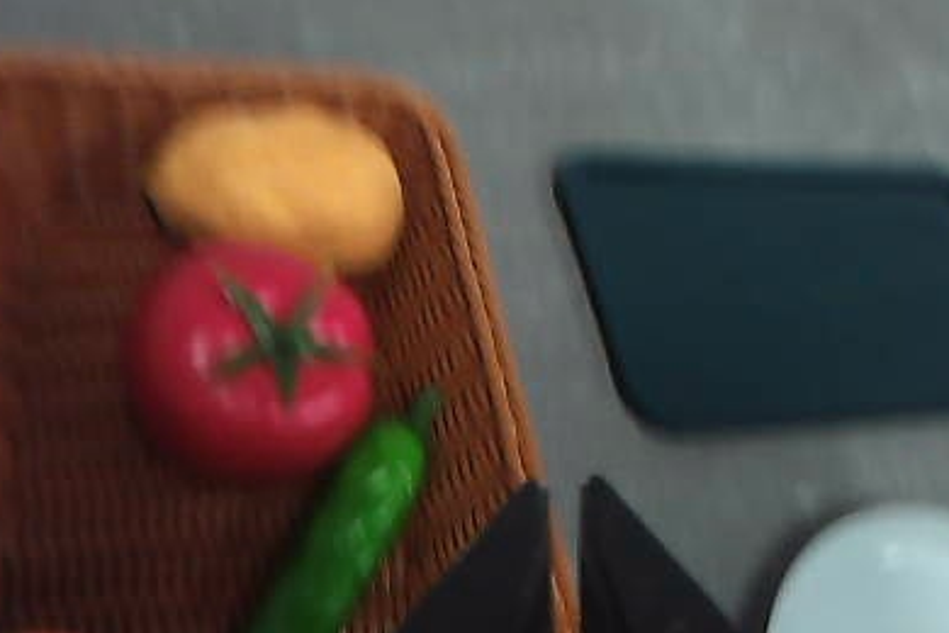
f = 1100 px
Question: How much does the wrist need to advance for the fingertips to be even with the wicker basket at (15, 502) in cm? Answer in JSON.
Answer: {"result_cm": 20.6}

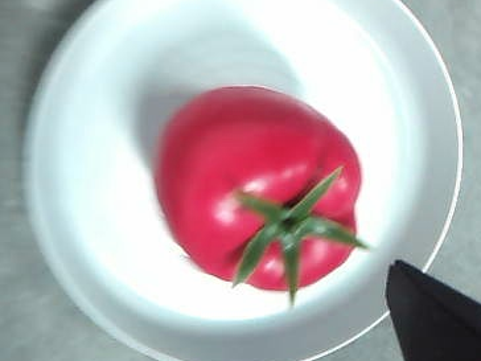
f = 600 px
Question: How much does the wrist need to advance for the fingertips to be even with the tomato in cm? Answer in JSON.
Answer: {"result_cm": 8.7}

